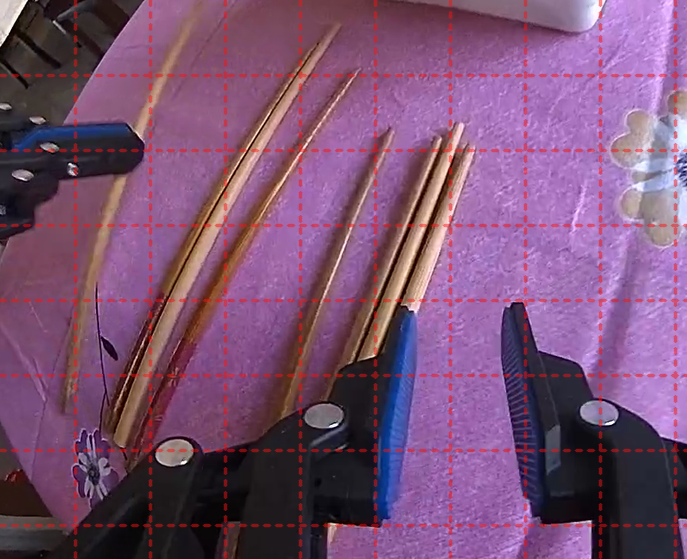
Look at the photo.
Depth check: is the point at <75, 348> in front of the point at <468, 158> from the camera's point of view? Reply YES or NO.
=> NO.
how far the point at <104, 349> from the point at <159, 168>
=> About 10.5 cm.
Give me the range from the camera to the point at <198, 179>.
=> The camera is 24.4 cm from the point at <198, 179>.
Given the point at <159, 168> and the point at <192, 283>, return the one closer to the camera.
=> It's the point at <192, 283>.
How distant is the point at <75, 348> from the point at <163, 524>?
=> Approximately 24.1 cm.
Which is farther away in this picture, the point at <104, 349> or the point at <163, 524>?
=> The point at <104, 349> is deeper.
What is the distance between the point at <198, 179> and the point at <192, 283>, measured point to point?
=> Just about 5.6 cm.
